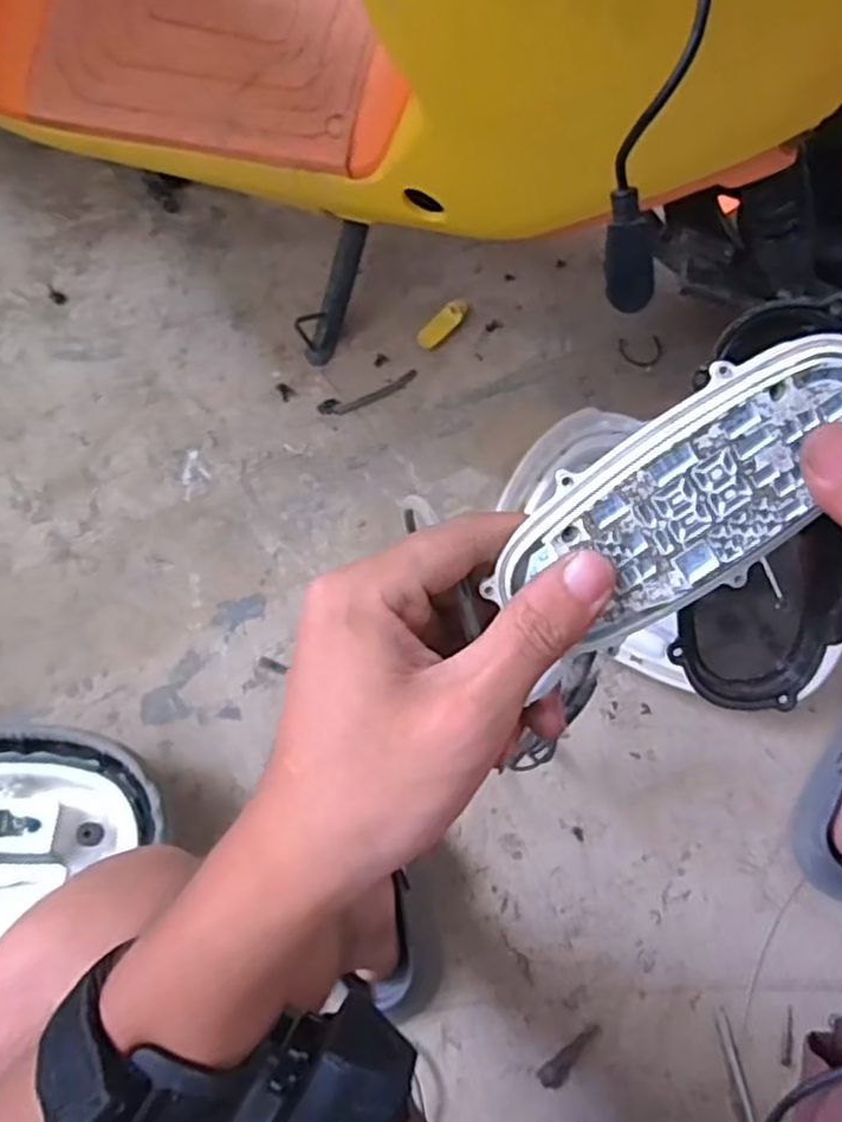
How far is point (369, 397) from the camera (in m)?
0.88
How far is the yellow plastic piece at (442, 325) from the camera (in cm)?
90.9
